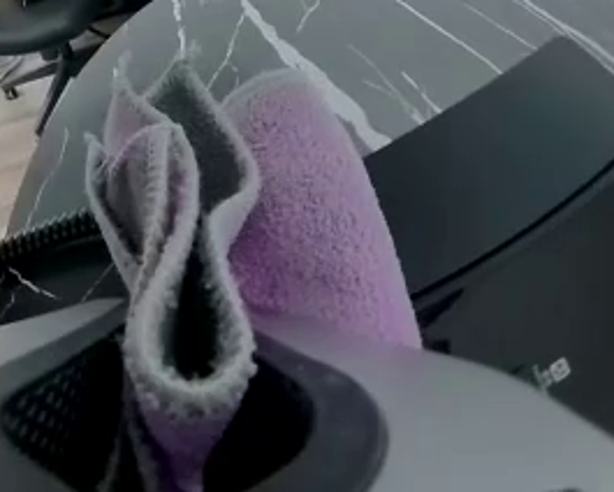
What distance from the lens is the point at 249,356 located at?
0.081m

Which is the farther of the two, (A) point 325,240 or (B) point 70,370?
(A) point 325,240

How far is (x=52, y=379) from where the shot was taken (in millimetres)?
61

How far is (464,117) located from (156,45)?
0.242m

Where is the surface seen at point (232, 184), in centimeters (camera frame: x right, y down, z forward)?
(-2.1, -1.8, 10.3)

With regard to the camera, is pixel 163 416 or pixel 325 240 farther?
pixel 325 240

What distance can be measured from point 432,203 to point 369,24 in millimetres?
241

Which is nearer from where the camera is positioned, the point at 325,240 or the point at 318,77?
the point at 325,240

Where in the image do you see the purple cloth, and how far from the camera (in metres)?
[283,203], 0.108 metres

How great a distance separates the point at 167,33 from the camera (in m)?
0.247

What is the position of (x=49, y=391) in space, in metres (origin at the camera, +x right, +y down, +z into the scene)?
(-0.049, 0.034, 0.062)

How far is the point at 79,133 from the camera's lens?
7.37 inches

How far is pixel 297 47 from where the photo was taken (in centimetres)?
25.4

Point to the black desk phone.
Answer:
(575,212)

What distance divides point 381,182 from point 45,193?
0.179m

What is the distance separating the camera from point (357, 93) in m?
0.237

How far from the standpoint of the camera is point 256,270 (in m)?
0.107

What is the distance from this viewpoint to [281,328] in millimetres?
95

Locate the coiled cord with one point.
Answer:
(35, 240)
